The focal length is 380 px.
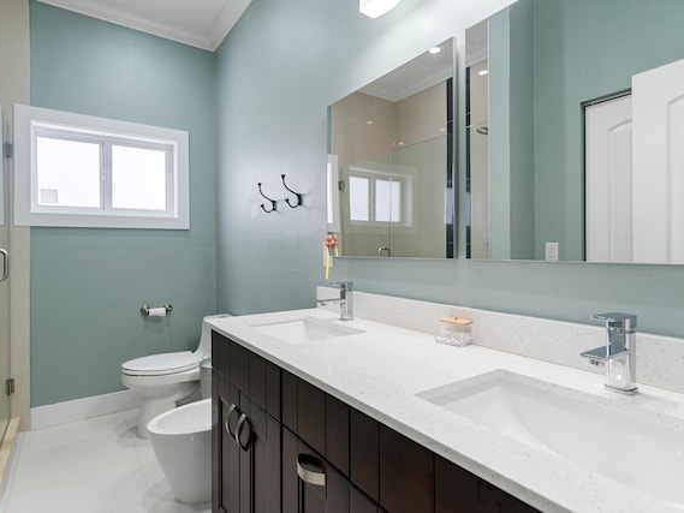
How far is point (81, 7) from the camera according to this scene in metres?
2.54

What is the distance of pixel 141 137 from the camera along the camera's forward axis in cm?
281

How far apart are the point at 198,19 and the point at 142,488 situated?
3066 mm

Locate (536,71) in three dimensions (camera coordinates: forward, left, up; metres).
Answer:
(1.00, -0.50, 0.48)

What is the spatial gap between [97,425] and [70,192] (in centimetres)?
163

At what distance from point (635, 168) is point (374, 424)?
2.51ft

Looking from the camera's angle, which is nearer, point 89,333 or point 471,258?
point 471,258

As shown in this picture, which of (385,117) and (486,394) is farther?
(385,117)

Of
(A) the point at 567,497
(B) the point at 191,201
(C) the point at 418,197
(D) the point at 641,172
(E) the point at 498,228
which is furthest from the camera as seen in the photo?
(B) the point at 191,201

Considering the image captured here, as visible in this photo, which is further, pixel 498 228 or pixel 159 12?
pixel 159 12

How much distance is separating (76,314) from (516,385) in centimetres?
280

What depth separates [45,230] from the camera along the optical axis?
246cm

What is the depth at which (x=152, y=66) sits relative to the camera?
284 centimetres

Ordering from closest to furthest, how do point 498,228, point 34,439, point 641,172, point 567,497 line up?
point 567,497
point 641,172
point 498,228
point 34,439

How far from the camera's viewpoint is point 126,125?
2.74 metres

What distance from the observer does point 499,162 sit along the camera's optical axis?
3.61ft

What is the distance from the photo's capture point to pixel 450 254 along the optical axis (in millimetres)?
1240

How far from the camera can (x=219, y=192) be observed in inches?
121

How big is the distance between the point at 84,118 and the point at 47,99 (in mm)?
224

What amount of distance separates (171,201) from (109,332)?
1.09m

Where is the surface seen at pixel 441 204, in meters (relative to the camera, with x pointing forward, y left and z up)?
(1.28, -0.33, 0.17)

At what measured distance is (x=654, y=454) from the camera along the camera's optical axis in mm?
637

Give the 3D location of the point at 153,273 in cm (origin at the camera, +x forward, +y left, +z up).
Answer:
(285, 145, -13)
